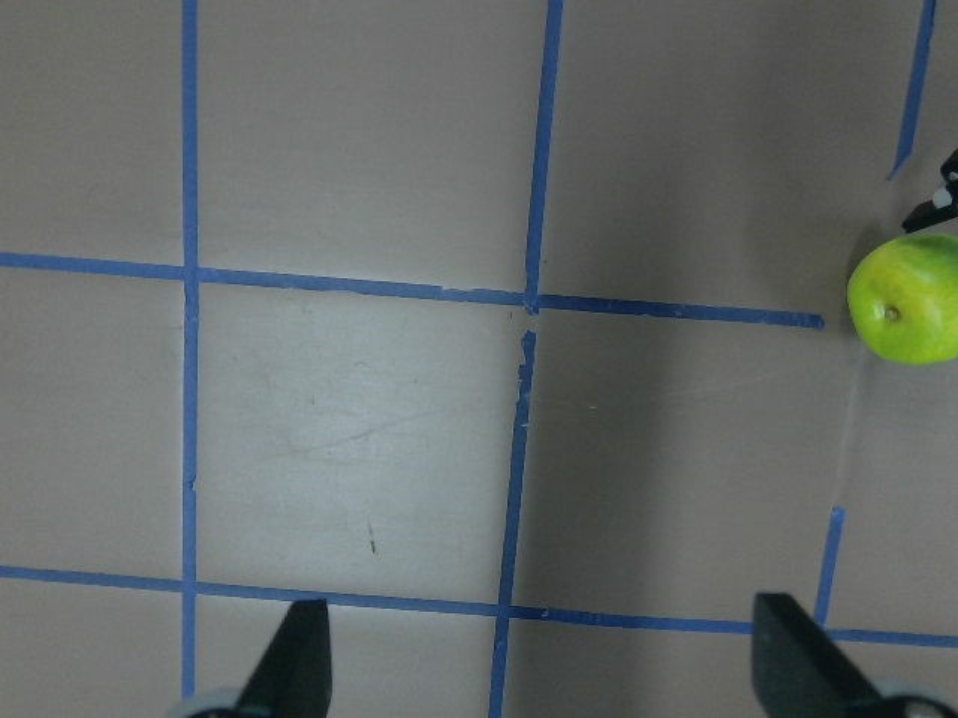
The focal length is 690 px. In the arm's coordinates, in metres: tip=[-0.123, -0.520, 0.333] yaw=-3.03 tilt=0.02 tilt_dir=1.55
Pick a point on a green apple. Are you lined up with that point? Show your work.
Green apple: at (903, 287)
Where the gripper would land: (505, 378)
Gap right in the picture ≈ 0.242 m
Gap up in the picture ≈ 0.060 m
Picture right, in the arm's axes = (cos(yaw), sin(yaw)) = (cos(-3.03), sin(-3.03)) = (-0.994, -0.111)
Picture up, in the arm's axes = (-sin(yaw), cos(yaw)) = (0.111, -0.994)
Move = gap right · picture right + gap up · picture up = 0.242 · (-0.994, -0.111) + 0.060 · (0.111, -0.994) = (-0.234, -0.087) m
New position = tip + move = (-0.123, -0.520) + (-0.234, -0.087) = (-0.357, -0.607) m
Length of the move = √((-0.234)² + (-0.087)²) = 0.250 m
Lined up (within 0.02 m)? 0.250 ≥ 0.02, so no
